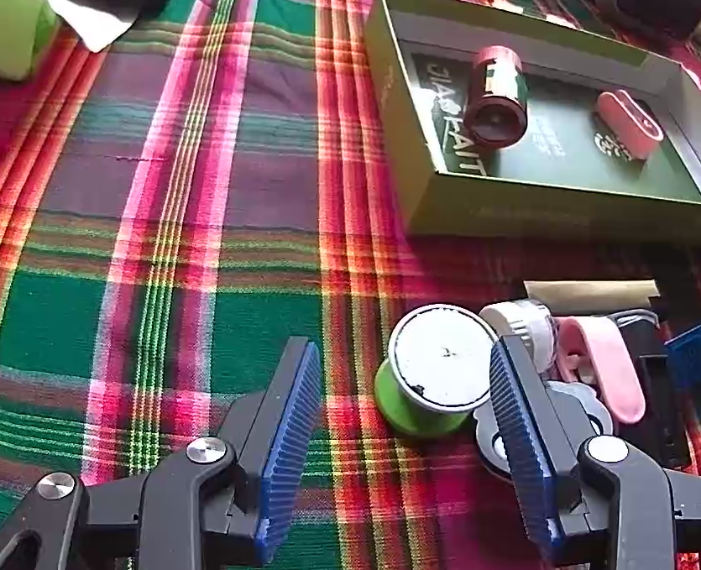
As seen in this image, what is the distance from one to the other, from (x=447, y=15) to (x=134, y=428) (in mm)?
263

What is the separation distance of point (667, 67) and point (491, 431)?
31.5cm

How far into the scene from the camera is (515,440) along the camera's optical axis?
9.4 centimetres

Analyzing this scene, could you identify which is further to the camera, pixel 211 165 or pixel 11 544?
pixel 211 165

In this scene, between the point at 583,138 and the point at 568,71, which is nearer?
the point at 583,138

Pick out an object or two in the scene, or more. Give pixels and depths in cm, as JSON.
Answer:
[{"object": "pink clip", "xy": [630, 126], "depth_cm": 26.9}, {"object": "red-capped bottle", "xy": [497, 92], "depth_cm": 22.0}, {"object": "green spool", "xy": [441, 378], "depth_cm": 14.1}, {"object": "green box", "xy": [579, 218], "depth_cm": 20.7}]

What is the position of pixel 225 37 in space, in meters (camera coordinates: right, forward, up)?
(-0.069, 0.245, 0.128)

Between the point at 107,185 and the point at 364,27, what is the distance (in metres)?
0.180

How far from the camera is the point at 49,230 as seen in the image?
17.0 centimetres

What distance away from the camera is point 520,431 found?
0.294ft

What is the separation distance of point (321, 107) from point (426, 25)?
9.3 cm

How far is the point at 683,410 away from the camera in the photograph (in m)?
0.187

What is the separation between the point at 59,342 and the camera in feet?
0.496

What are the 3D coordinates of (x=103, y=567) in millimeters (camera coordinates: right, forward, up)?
(-42, 71, -49)

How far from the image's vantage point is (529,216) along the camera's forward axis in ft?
0.660

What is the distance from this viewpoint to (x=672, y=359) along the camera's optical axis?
0.183 meters

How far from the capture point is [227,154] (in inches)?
8.20

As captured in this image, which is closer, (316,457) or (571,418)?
(571,418)
